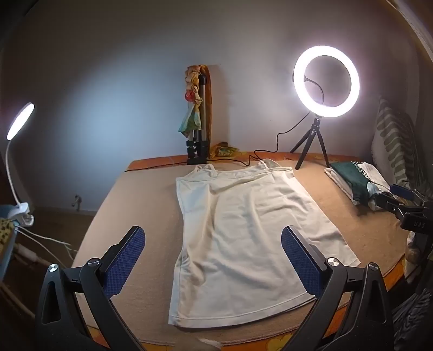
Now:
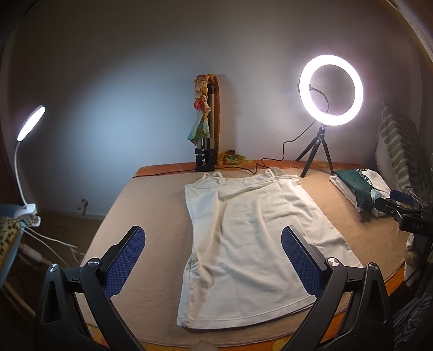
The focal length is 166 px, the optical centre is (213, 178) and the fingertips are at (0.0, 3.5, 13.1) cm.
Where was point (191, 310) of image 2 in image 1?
[182, 308]
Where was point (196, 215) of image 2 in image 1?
[187, 209]
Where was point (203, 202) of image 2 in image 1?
[195, 196]
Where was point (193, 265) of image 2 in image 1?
[184, 262]
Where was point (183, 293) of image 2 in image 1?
[174, 291]
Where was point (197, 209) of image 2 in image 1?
[188, 203]
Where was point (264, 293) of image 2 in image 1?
[258, 290]
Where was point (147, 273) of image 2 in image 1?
[138, 270]
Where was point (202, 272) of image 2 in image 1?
[193, 269]
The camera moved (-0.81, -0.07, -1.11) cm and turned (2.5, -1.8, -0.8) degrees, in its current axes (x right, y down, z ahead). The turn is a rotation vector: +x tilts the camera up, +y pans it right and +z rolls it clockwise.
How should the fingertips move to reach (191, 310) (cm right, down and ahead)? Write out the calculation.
In image 1: (182, 308)
Lens distortion: too large to triangulate
Estimated depth ≈ 17.9 cm
Right of the camera ≈ -3.0 cm
Down from the camera ≈ 18.8 cm
Offset = (right, down, depth) - fingertips = (-3.0, 18.8, 17.9) - (0.0, 3.5, 13.1) = (-3.0, 15.3, 4.8) cm
Between the fingers? no
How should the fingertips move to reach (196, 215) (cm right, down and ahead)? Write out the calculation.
In image 1: (187, 209)
Lens distortion: small
Without the rotation = (187, 209) rotated by (-2.5, 1.8, 0.8) degrees = (192, 216)
Shift in x = 192 - 196 = -4 px, too small to triangulate
Estimated depth ≈ 35.2 cm
Right of the camera ≈ -3.6 cm
Down from the camera ≈ 8.1 cm
Offset = (right, down, depth) - fingertips = (-3.6, 8.1, 35.2) - (0.0, 3.5, 13.1) = (-3.6, 4.6, 22.1) cm
Between the fingers? no
